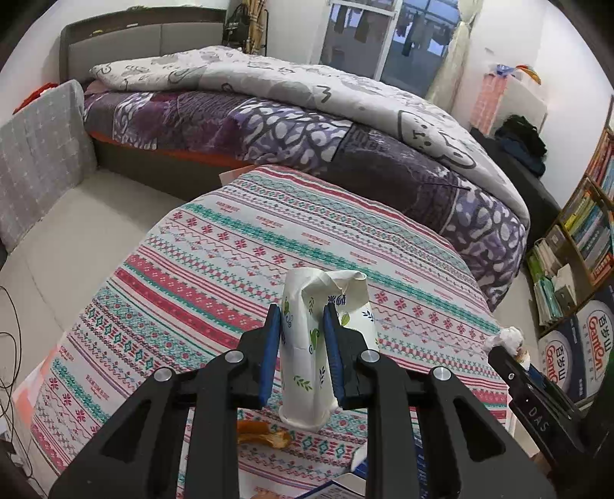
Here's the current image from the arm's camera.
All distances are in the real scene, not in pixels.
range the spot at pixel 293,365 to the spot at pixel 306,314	1 in.
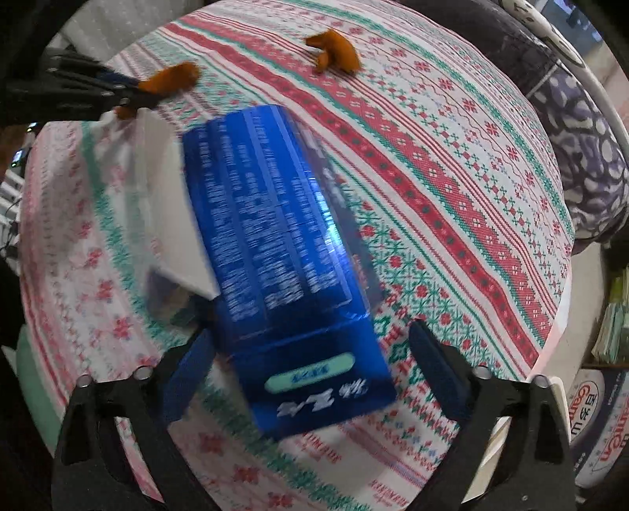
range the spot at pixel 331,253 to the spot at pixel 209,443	5 in.
